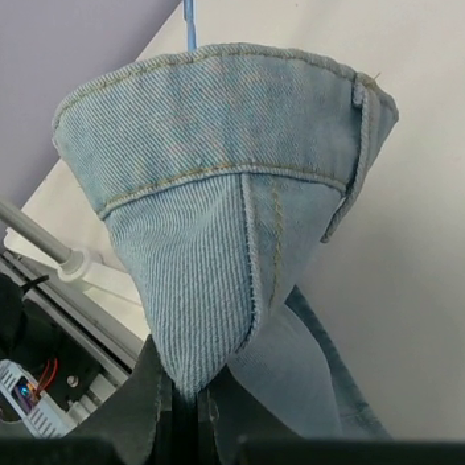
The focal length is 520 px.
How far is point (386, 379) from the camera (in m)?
0.44
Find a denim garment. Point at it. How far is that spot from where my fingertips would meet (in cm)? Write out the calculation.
Where the fingertips would meet: pixel (186, 346), depth ≈ 14.9 cm
Denim garment: pixel (221, 157), depth ≈ 11.8 cm
Forward = object depth − fingertip depth = 11.8 − 14.9 = -3.1 cm
Right of the fingertips ≈ 0.8 cm
Down from the fingertips ≈ -4.7 cm
Straight-line distance = √(forward² + right² + down²) = √((-3.1)² + 0.8² + (-4.7)²) = 5.7 cm
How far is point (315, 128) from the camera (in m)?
0.13
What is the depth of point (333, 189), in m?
0.13
